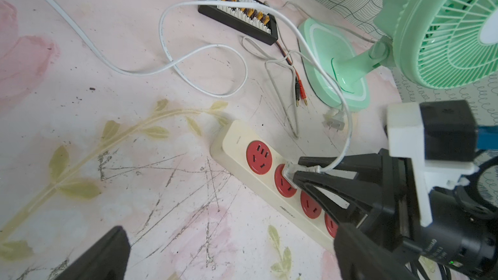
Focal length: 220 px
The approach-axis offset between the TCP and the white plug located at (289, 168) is 14.1 cm.
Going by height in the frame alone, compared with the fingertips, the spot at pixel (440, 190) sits higher.
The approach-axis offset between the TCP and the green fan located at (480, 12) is 22.9 cm.
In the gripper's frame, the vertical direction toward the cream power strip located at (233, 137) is down.
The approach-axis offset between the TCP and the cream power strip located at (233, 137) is 14.8 cm.
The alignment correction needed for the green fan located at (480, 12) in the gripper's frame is 30.5 cm right and 7.1 cm up.
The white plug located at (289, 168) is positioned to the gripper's right.
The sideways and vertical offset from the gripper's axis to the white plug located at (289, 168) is 6.8 cm right and 8.3 cm down.
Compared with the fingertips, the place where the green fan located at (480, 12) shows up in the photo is higher.
